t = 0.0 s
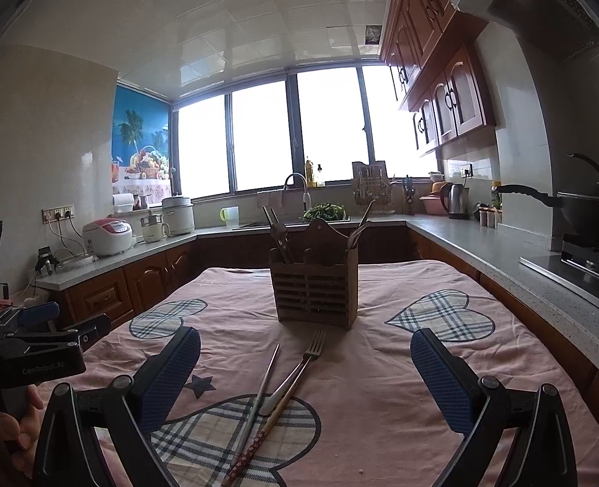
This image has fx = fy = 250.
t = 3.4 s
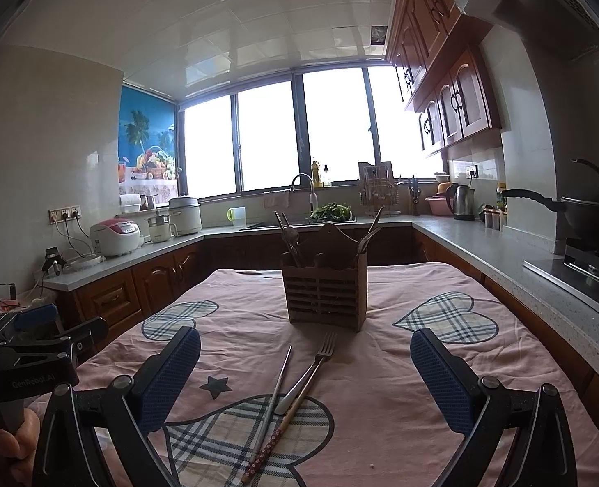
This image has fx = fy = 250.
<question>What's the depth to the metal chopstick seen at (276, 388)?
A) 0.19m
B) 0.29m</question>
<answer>B) 0.29m</answer>
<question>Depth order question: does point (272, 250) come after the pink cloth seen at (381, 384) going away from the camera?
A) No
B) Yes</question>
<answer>B) Yes</answer>
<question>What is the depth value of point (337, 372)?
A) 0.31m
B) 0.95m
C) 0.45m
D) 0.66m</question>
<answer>A) 0.31m</answer>
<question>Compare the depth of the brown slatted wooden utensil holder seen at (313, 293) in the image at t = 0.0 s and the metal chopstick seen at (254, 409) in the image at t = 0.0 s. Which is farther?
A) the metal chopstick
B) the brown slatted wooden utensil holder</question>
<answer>B) the brown slatted wooden utensil holder</answer>
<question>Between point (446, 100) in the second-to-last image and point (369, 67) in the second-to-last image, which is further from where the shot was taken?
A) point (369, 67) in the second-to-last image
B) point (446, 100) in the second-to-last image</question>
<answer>A) point (369, 67) in the second-to-last image</answer>
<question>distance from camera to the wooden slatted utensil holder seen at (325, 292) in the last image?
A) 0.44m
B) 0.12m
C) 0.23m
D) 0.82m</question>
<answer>A) 0.44m</answer>
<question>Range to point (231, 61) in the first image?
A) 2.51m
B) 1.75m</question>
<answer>B) 1.75m</answer>
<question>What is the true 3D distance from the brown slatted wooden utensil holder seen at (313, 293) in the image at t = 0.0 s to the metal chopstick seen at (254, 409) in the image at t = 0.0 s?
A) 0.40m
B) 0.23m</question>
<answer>B) 0.23m</answer>
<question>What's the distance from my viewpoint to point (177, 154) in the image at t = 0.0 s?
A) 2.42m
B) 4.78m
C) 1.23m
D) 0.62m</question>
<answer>A) 2.42m</answer>
